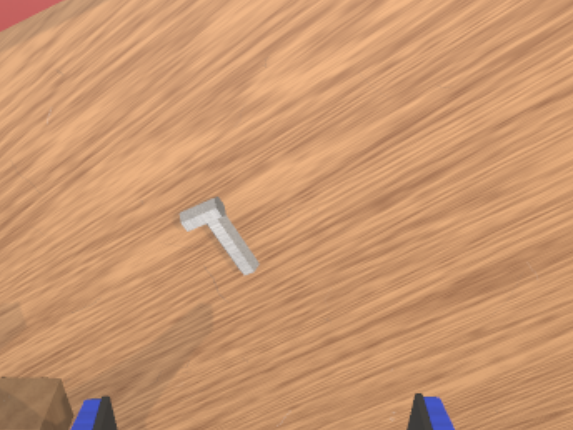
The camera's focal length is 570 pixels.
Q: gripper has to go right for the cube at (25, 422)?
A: no
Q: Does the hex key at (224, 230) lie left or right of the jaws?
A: I'd say left.
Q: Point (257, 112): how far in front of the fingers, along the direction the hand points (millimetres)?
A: Still 99 millimetres.
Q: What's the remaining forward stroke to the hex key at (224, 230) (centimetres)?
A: Around 9.3 centimetres to go.
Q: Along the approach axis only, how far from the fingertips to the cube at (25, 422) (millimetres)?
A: 82 millimetres.
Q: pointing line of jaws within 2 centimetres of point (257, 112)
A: no
